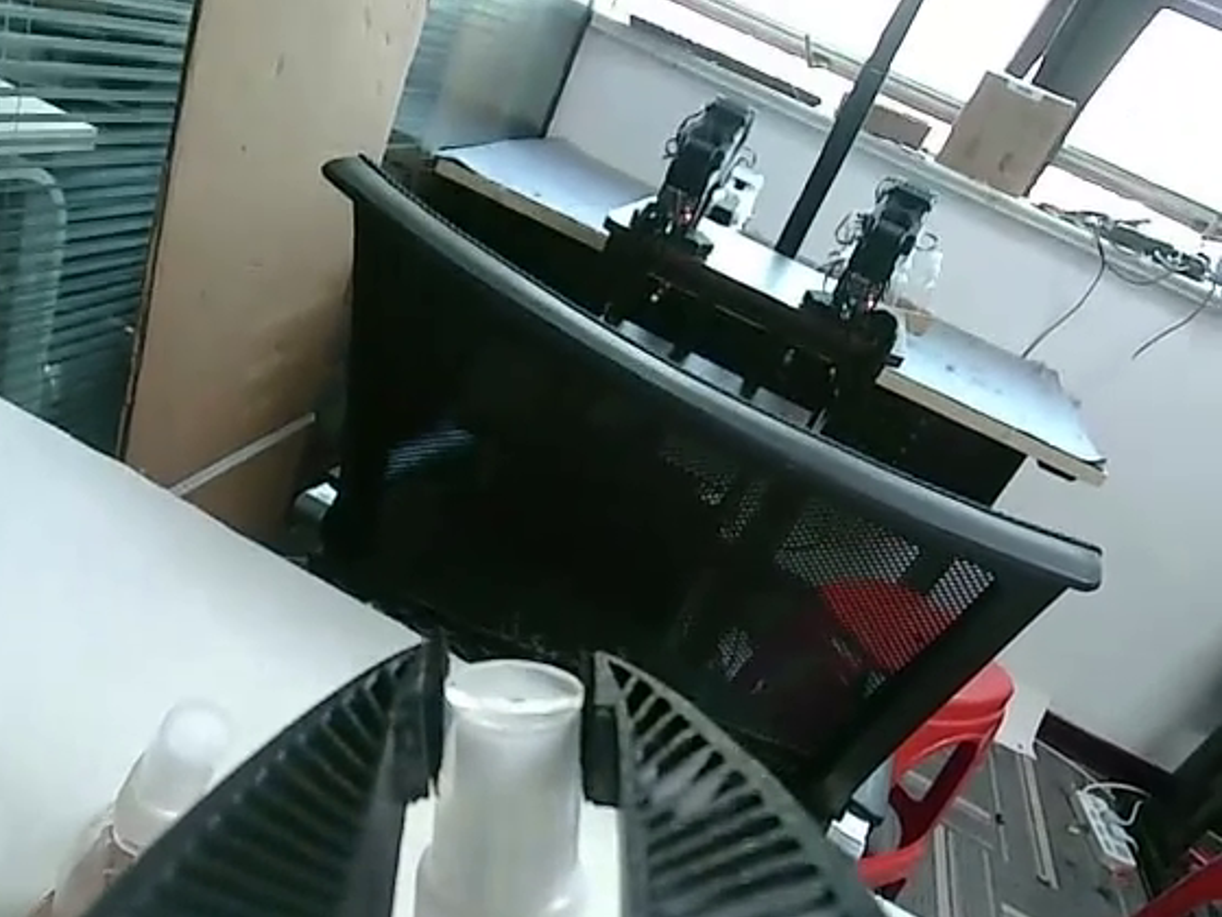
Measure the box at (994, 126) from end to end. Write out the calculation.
Actual size ≈ 19.0 cm
Endpoints: (963, 110), (1050, 156)
Size in the image = sqrt((1050 - 963)^2 + (156 - 110)^2) = 98 px
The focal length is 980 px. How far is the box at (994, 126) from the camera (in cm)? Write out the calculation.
Depth = focal length * actual size / size in the image = 980 * 19.0 / 98 = 190.0 cm
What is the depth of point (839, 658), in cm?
61.7
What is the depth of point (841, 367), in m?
1.15
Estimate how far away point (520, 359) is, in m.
0.58
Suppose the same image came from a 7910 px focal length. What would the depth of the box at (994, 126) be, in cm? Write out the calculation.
Depth = focal length * actual size / size in the image = 7910 * 19.0 / 98 = 1533.6 cm
